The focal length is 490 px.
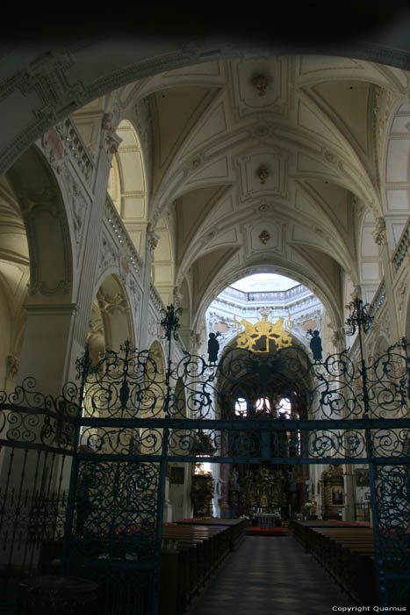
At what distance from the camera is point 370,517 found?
13945 mm

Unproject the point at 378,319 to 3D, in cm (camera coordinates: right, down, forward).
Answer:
(489, 33, 1375)

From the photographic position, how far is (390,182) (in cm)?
1220

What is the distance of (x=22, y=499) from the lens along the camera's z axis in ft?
21.0

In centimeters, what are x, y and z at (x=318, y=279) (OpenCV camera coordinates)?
(463, -113, 1998)

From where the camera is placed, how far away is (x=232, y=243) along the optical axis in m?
18.6

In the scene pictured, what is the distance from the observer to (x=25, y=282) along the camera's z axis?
14047 mm

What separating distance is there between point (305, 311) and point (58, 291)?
764 inches

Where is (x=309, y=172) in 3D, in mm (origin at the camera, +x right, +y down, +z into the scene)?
(3151, -4065, 14750)

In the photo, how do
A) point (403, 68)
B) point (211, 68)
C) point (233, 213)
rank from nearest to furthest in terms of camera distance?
point (403, 68) → point (211, 68) → point (233, 213)

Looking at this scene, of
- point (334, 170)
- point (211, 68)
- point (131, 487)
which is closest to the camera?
point (131, 487)

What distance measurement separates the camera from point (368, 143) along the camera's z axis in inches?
486

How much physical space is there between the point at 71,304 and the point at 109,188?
588 cm

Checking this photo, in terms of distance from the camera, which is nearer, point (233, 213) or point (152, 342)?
point (152, 342)

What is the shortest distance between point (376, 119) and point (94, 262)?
25.9 ft

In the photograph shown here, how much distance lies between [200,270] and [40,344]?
13.2 m

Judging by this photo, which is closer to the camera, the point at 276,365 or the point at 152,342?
the point at 276,365

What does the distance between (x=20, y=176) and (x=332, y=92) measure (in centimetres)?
815

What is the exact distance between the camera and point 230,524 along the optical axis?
1218 centimetres

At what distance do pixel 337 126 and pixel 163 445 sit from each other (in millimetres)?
10443

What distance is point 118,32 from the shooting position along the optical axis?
4098 millimetres

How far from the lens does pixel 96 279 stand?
925cm

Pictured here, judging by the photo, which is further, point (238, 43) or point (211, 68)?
point (211, 68)
